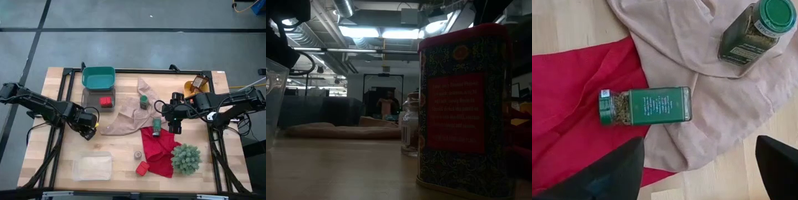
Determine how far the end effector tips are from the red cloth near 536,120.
22.8 centimetres.
